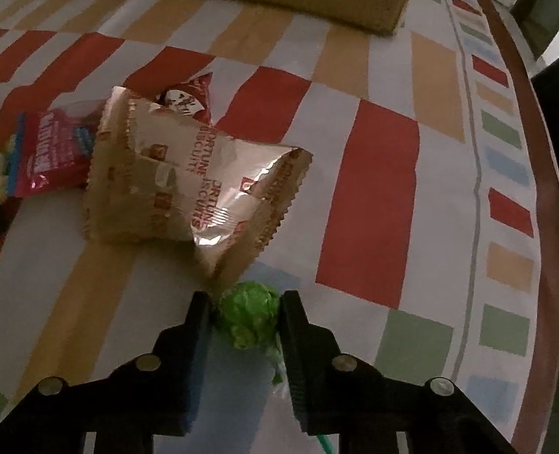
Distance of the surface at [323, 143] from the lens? 0.169 meters.
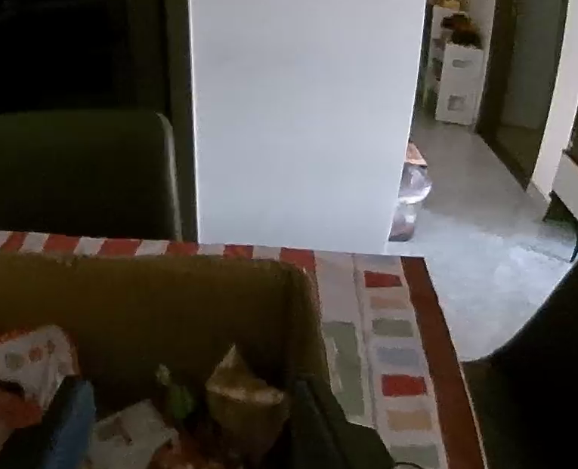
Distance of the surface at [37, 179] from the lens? 0.601 meters.
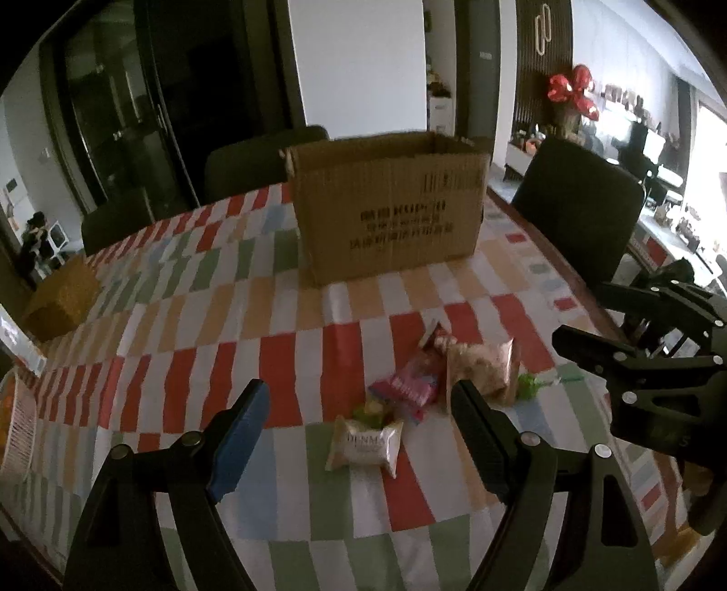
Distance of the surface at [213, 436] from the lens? 0.076 meters.
